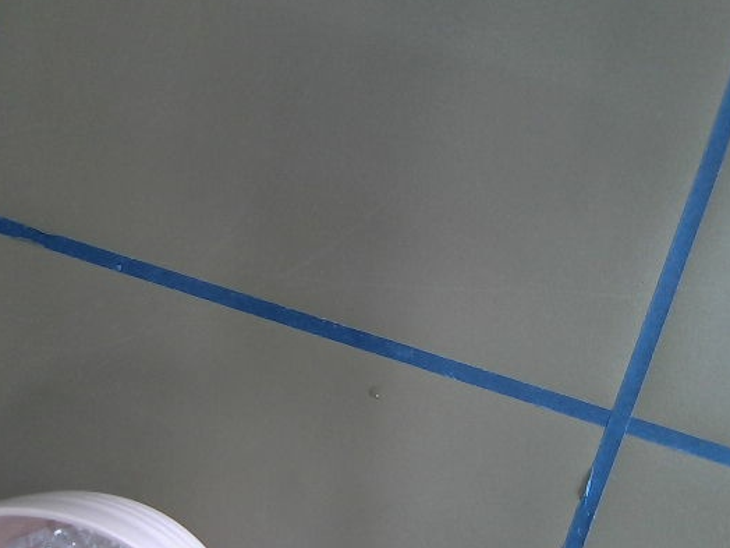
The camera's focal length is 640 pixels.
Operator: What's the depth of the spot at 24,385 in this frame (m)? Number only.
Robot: 0.375
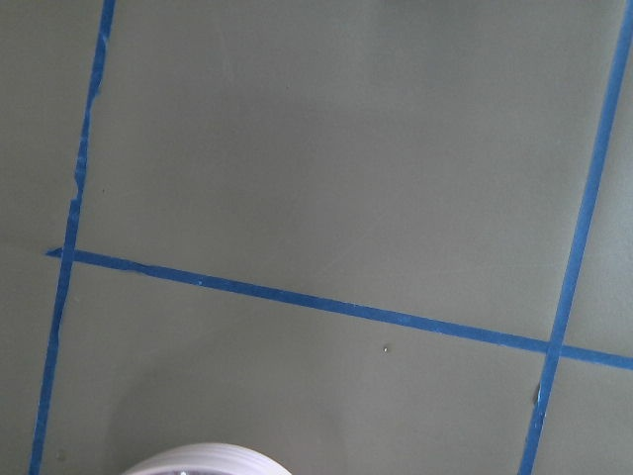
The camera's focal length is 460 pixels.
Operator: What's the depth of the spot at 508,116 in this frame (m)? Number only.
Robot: 0.355
